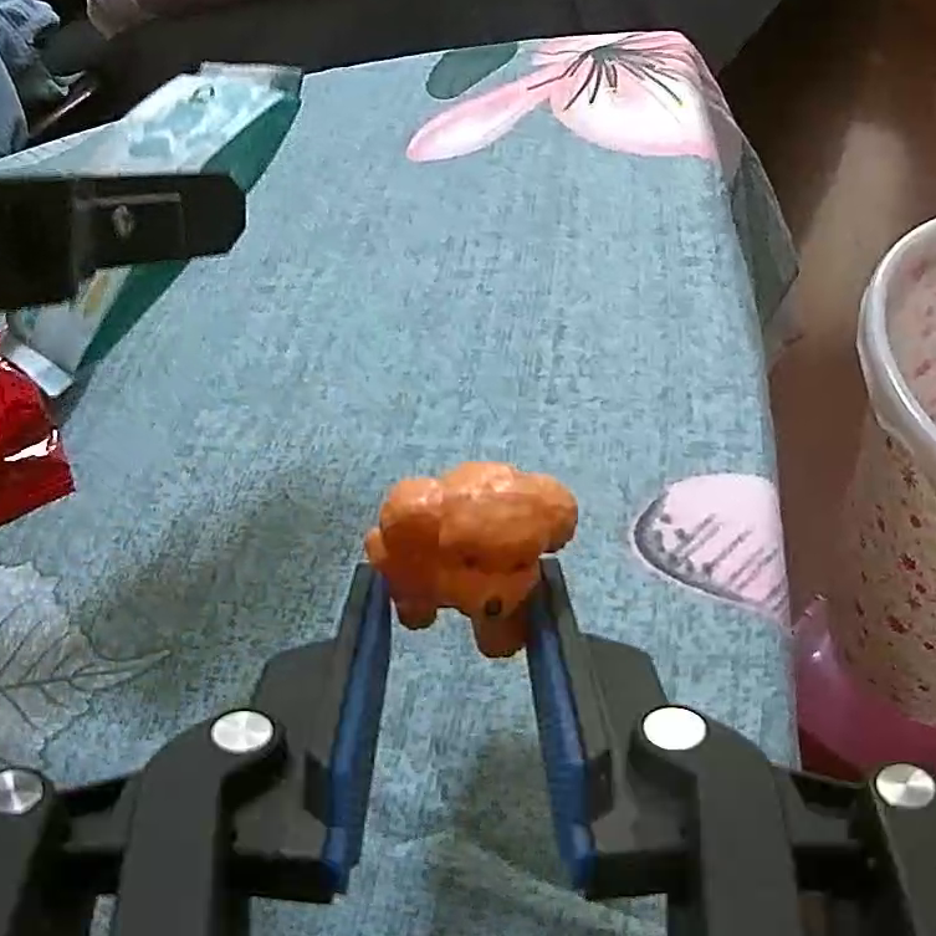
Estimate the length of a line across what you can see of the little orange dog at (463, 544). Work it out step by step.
Real size ≈ 2.4 cm
Edges: (381, 506), (538, 579)
Size in the image = √((538 − 381)² + (579 − 506)²) = 173 px
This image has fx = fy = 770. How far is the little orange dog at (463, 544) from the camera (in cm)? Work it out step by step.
Depth = focal length × real size / size in the image = 770 × 2.4 / 173 = 10.7 cm
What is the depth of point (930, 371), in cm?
40.8
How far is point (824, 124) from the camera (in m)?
1.25
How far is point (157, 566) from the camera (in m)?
0.20
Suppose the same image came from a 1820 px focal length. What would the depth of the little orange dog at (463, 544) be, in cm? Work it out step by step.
Depth = focal length × real size / size in the image = 1820 × 2.4 / 173 = 25.2 cm
